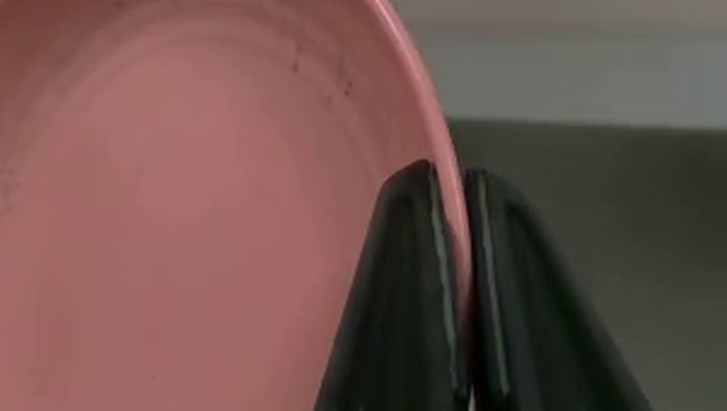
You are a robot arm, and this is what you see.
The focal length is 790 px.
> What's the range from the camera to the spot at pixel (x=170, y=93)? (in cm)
~18.0 centimetres
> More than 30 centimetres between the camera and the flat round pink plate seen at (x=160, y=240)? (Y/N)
N
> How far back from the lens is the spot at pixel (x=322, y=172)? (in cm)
~15.5 centimetres
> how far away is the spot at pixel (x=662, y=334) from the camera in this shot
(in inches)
~25.6 inches
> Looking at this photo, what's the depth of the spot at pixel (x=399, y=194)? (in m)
~0.117 metres
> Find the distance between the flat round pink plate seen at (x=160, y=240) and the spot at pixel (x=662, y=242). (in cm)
~66.2 centimetres
